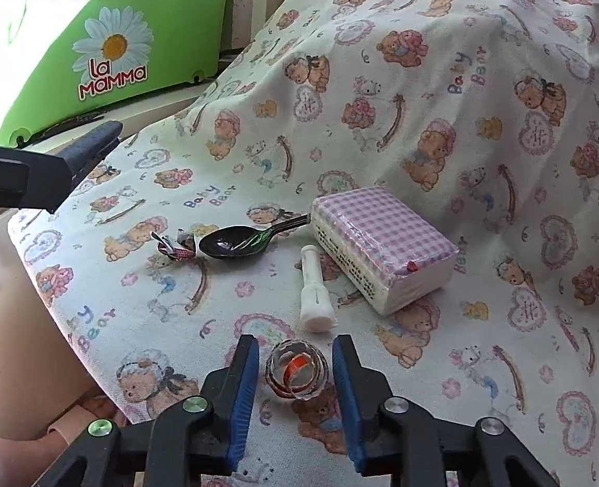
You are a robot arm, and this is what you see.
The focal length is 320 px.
1. Along the viewing direction, how far away is the point at (307, 308)? In inches, please.
Its depth is about 5.5in.
2. Tell me the distance from the viewpoint to the point at (39, 146). In inches, please.
The depth is 10.4in.
3. If I drew a straight line from the point at (358, 241) to the point at (335, 242), how long would it be? In inches, please.
Best guess: 0.7in.
4. Ranking the point at (455, 276) and the point at (358, 241) by distance from the camera, which comes out farther?
The point at (455, 276) is deeper.
5. The point at (335, 242): more than 10in from the lens or not?
No.
6. Along the viewing direction, how far away is the point at (538, 416)? In inches, please.
Its depth is about 4.1in.
7. At what distance from the camera does the point at (306, 259) appear? In inches, please.
About 6.6in.
8. What distance is there between the point at (307, 308) and the point at (39, 146)? In inches, please.
14.0in or so.
